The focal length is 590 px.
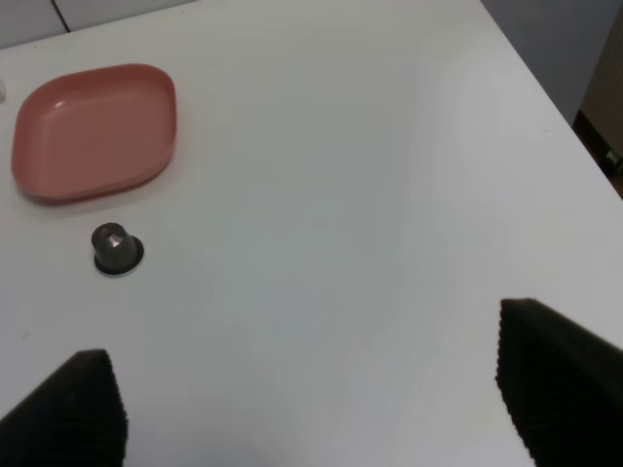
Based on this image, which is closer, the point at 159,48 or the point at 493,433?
the point at 493,433

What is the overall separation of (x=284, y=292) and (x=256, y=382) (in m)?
0.067

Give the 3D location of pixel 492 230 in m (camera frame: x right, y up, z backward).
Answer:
(0.131, 0.003, -0.437)

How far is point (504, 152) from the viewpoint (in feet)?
1.601

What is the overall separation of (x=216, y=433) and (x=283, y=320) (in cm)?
8.3

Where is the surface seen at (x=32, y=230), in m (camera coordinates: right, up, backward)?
(-0.209, 0.003, -0.446)

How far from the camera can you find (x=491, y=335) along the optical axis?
1.261ft

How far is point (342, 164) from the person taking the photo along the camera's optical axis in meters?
0.482

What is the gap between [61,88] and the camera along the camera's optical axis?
0.534 m

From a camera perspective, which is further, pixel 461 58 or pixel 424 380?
pixel 461 58

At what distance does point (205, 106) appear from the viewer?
53.1 centimetres

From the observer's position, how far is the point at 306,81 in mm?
551

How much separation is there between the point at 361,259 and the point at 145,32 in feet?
1.151

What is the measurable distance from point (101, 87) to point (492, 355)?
1.333ft

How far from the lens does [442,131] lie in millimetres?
505

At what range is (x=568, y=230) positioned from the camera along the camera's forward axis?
437mm
